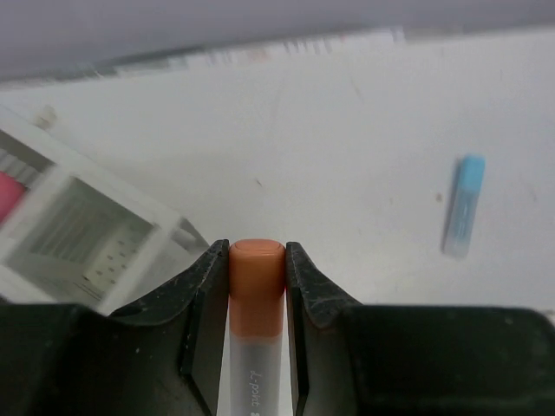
In terms of distance to the camera, between the spot at pixel column 538, row 131 and the spot at pixel column 220, row 340 the larger belongs to the spot at pixel column 538, row 131.
The picture puts the spot at pixel column 275, row 237 at a depth of 35.5 cm.
The spot at pixel column 546, row 215 appears at a camera distance of 36.6 cm.
From the look of it, the spot at pixel column 244, row 267 is 13.0 cm from the camera.
From where the picture was taken, the spot at pixel column 465, row 150 is about 38.5 cm away.
The 3D distance between the spot at pixel column 465, row 150 and the spot at pixel column 538, row 131 comes to 9.4 cm.
The scene depth at the spot at pixel column 479, row 27 is 43.3 cm.
Straight-line distance, the spot at pixel column 275, row 237 to the spot at pixel column 479, row 27: 38.2 cm.
